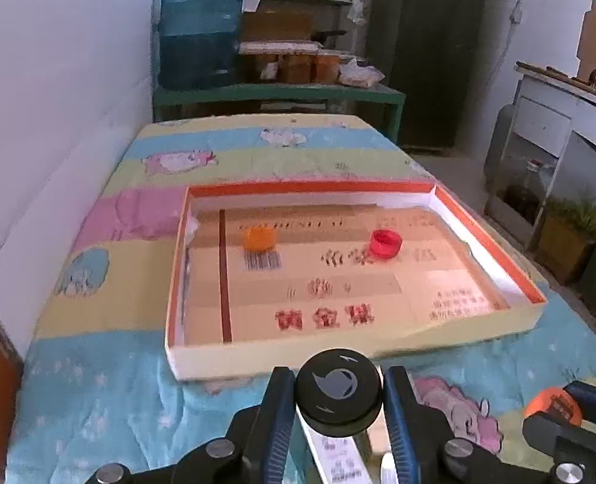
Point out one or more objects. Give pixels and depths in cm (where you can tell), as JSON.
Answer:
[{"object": "black bottle cap", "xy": [340, 394], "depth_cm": 11.0}, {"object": "shallow cardboard tray", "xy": [325, 262], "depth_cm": 32.9}, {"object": "orange cap", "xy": [258, 238], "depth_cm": 33.7}, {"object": "red cap", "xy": [385, 243], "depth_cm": 36.1}, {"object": "fridge", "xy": [433, 35], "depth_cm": 187.3}, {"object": "water jug", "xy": [197, 29]}]

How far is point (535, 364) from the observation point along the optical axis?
243 millimetres

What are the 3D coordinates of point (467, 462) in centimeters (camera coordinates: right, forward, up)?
(3.4, 6.1, -4.5)

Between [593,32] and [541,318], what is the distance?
6.280 ft

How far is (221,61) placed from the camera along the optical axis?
1036 millimetres

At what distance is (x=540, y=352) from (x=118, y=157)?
664 mm

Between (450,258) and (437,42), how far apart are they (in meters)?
2.090

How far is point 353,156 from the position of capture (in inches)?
23.39

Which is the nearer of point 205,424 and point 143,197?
point 205,424

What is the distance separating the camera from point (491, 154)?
1.787m

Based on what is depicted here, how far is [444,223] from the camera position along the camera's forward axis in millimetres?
413

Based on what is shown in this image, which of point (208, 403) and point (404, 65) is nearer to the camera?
point (208, 403)

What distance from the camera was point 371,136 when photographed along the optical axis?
711mm

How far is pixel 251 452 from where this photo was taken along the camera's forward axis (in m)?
0.072

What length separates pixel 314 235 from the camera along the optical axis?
369mm

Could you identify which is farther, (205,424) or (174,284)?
(174,284)

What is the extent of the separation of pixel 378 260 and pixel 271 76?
956 millimetres

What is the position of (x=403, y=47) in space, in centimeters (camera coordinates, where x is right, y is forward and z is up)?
(57.3, 188.9, 114.8)
